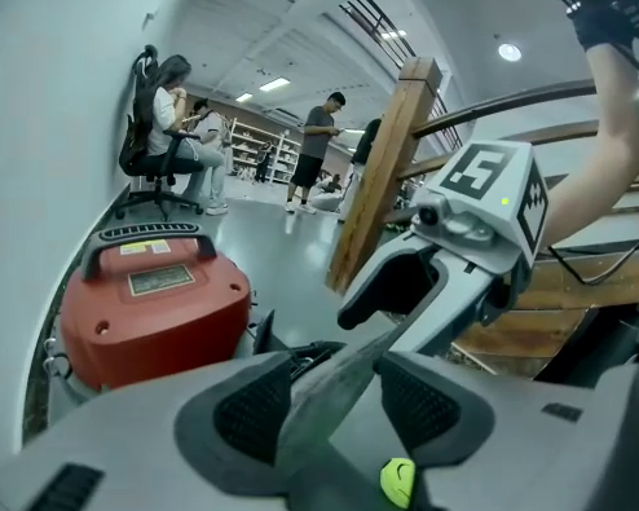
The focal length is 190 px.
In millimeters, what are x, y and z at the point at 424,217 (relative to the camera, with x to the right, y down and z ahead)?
(90, -33, 151)

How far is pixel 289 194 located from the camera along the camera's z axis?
98.56 inches

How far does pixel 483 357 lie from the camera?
0.625m

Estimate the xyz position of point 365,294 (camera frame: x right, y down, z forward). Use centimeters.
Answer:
(4.0, 3.4, 16.4)

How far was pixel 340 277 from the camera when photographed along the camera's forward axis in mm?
1042

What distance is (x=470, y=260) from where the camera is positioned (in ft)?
0.377

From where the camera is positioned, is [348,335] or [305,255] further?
[305,255]

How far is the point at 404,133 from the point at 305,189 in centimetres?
192.7

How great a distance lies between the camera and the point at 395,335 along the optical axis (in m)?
0.116

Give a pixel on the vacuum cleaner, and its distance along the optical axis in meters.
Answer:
(155,307), 0.132 meters

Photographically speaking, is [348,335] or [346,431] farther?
[348,335]

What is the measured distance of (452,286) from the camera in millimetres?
114

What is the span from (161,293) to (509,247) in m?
0.277

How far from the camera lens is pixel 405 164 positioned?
31.84 inches

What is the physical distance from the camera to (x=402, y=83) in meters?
0.682

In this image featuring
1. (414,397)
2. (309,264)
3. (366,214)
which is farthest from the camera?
(309,264)

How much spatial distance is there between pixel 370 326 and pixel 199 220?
1444 millimetres

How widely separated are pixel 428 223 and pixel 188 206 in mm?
1981
